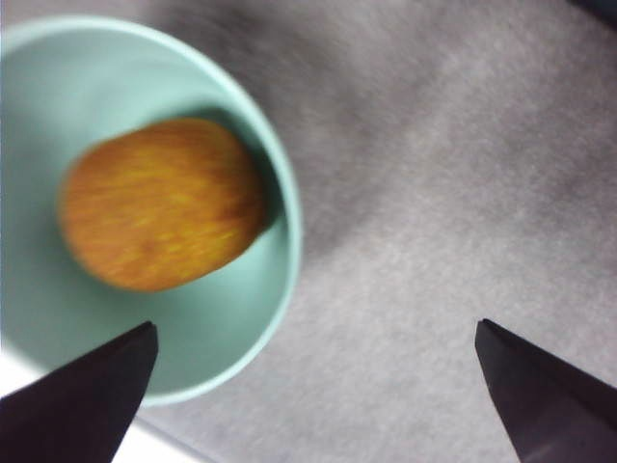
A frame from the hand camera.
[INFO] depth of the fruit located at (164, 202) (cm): 13.4
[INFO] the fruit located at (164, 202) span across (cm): 6.7
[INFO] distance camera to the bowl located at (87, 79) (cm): 14.5
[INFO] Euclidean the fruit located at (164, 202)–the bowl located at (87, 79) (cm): 5.2
